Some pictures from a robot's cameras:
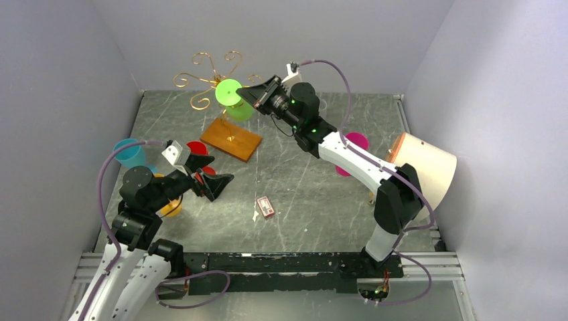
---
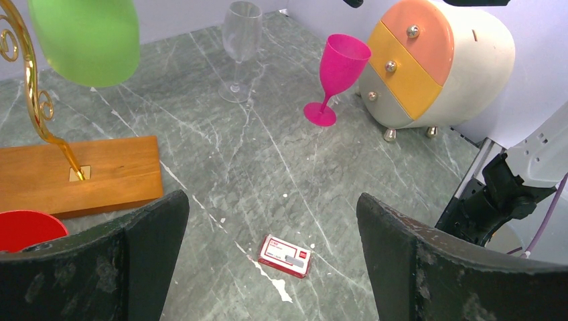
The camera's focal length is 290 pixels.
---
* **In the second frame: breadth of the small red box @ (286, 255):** 40 millimeters
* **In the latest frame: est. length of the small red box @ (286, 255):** 72 millimeters
